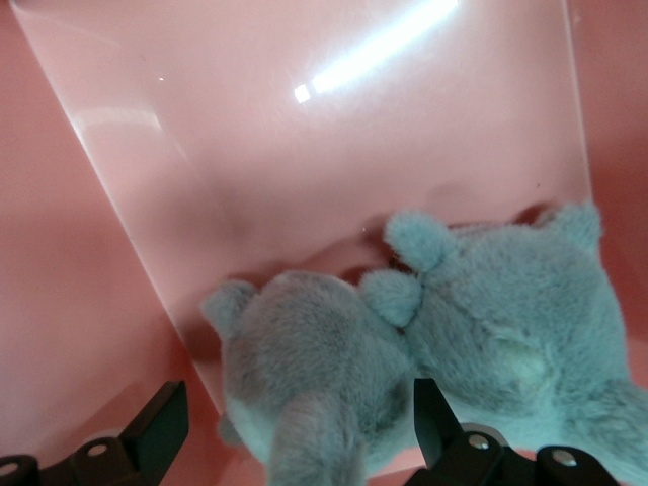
(1) What's the fingertip-to-target distance if the target is the plush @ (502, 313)?
a) 4.3 cm
b) 16.8 cm
c) 8.5 cm
Solution: c) 8.5 cm
